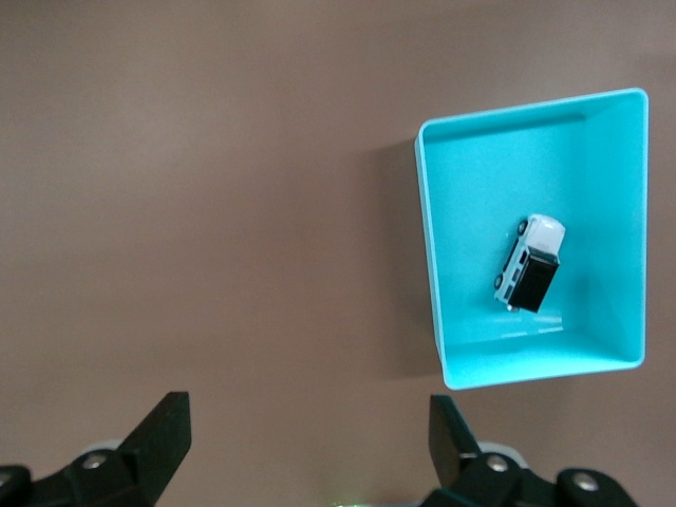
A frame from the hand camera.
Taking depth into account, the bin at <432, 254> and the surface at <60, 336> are 56.0 cm apart.
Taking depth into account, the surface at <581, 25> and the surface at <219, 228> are 53.3 cm apart.
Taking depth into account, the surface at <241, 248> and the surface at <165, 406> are 44.8 cm apart.
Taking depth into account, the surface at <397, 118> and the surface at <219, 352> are 41.9 cm apart.
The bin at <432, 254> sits 48.2 cm from the camera.
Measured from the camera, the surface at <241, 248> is 57.4 cm away.
